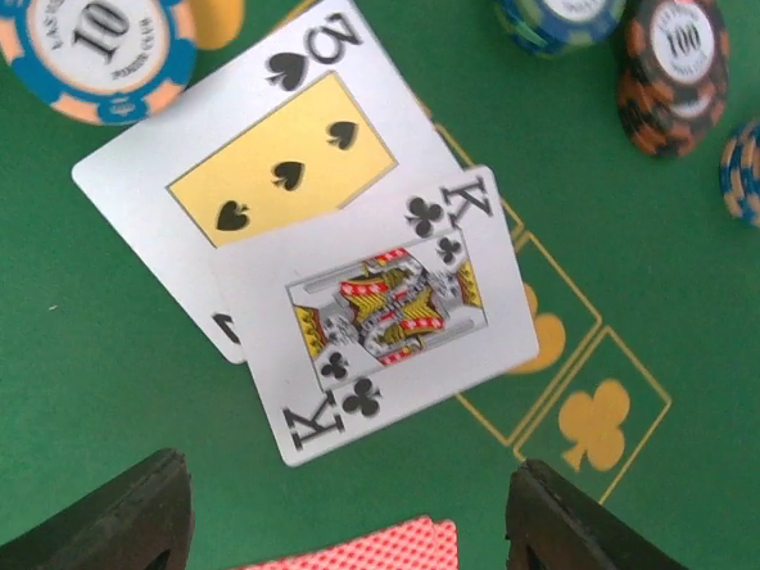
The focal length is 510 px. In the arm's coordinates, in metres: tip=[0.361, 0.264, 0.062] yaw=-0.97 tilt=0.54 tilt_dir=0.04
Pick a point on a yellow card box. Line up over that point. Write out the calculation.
Yellow card box: at (313, 153)
Spot straight below the gripper: (305, 427)
Error right in the image ≈ 0.001 m
Error up in the image ≈ 0.074 m
Image right, in the arm's axes = (cos(yaw), sin(yaw)) = (cos(-0.97), sin(-0.97)) = (0.565, -0.825)
Image up, in the arm's axes = (-sin(yaw), cos(yaw)) = (0.825, 0.565)
Move = error right × image right + error up × image up = 0.001 × (0.565, -0.825) + 0.074 × (0.825, 0.565) = (0.062, 0.041) m
Target = tip + move = (0.361, 0.264) + (0.062, 0.041) = (0.423, 0.305) m
Length of the move = √(0.062² + 0.041²) = 0.074 m
Already lined up (within 0.02 m)? 0.074 ≥ 0.02, so no
